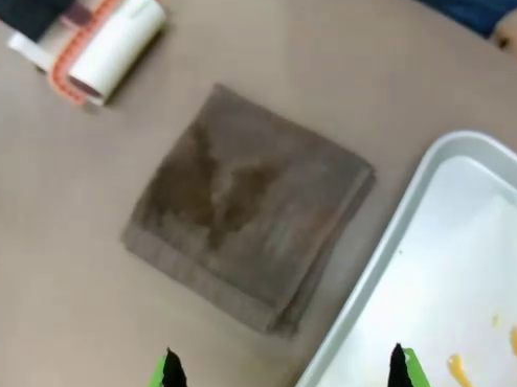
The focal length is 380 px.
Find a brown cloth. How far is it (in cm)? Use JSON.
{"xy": [244, 203], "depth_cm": 31.7}
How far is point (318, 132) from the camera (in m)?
0.312
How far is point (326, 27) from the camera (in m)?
0.319
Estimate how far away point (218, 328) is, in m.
0.320
